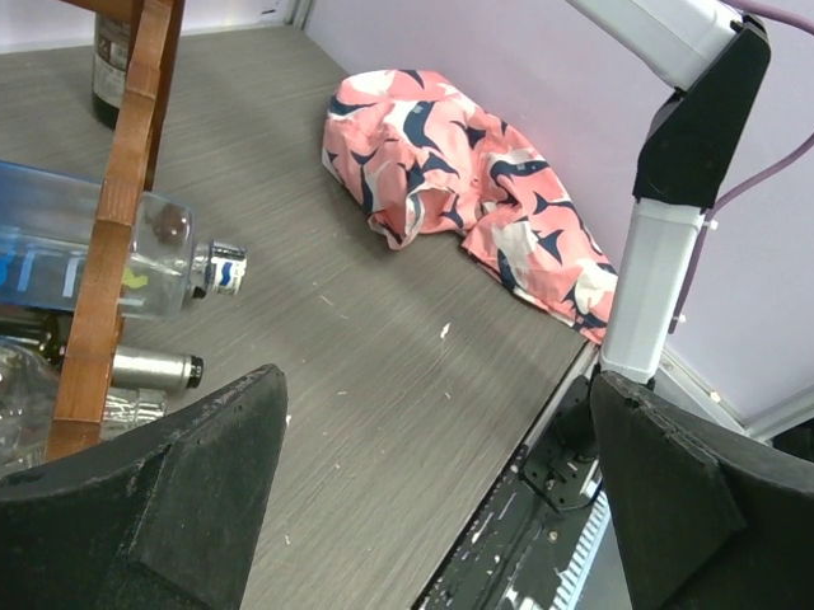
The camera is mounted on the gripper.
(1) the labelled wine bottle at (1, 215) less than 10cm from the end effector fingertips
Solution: no
